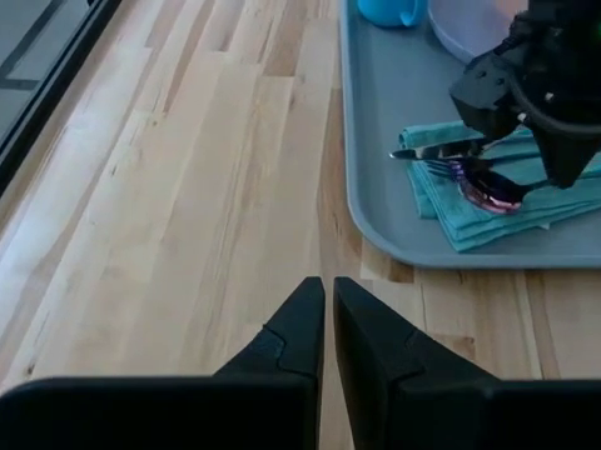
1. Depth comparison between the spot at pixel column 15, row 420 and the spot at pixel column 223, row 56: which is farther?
The spot at pixel column 223, row 56.
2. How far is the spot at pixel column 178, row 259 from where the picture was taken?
35 cm.
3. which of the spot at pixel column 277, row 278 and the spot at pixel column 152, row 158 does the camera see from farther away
The spot at pixel column 152, row 158.
